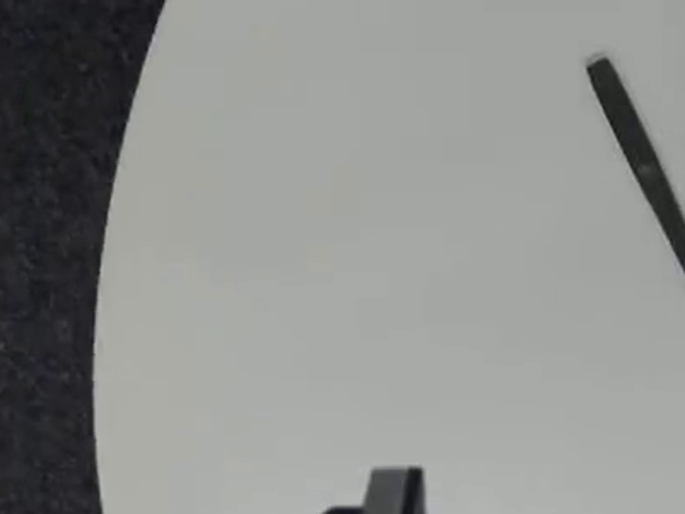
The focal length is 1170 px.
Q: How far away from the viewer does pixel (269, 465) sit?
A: 56.9 centimetres.
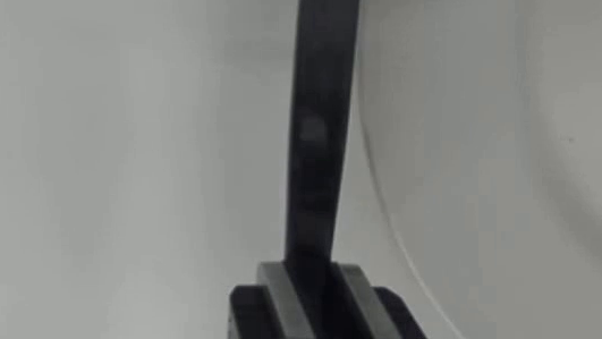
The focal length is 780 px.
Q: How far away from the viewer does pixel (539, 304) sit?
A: 22.1 centimetres.
